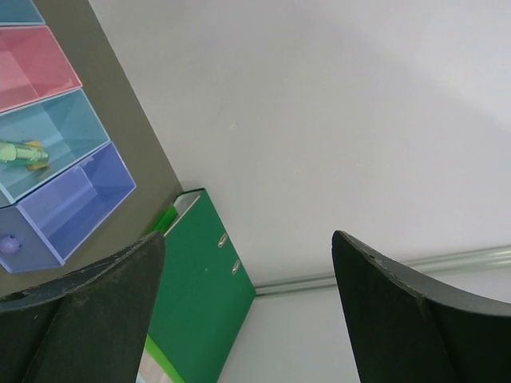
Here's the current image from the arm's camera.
Q: Which side of the fingers is the blue bin at [50, 223] on, and how far over (cm)? Answer in JSON. Positive means right.
A: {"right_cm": -25.2}
Q: From the fingertips, how far forward (along the gripper axis) is the blue bin at [50, 223] (cm)? Answer in JSON.
A: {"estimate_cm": 14.2}
